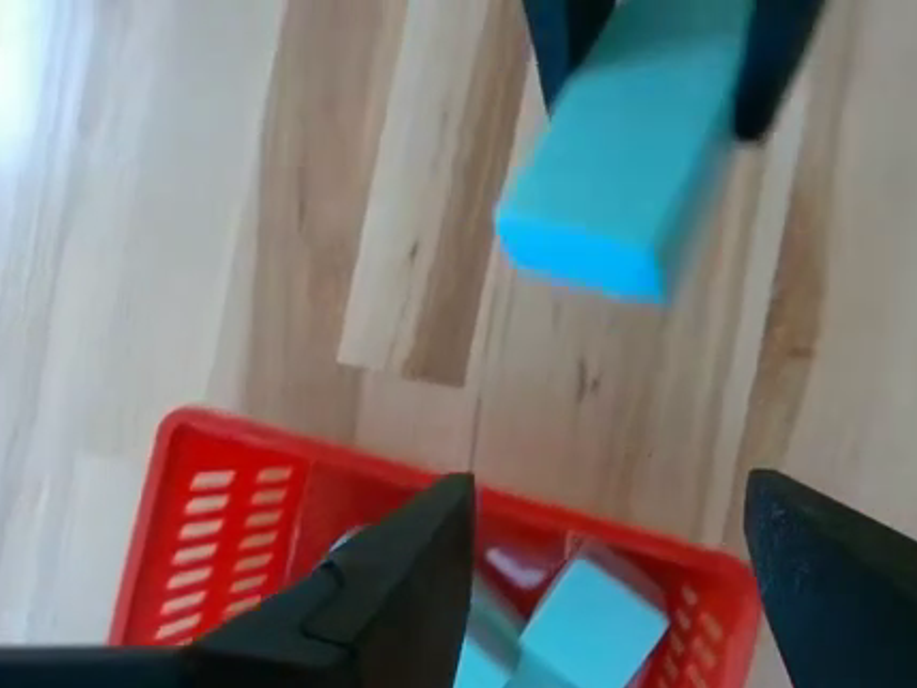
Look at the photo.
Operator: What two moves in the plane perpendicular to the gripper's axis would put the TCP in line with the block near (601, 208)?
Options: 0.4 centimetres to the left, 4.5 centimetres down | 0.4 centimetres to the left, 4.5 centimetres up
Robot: 0.4 centimetres to the left, 4.5 centimetres up
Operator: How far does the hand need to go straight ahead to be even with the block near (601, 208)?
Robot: 0.8 centimetres
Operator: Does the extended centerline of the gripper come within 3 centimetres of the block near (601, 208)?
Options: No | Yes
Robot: No
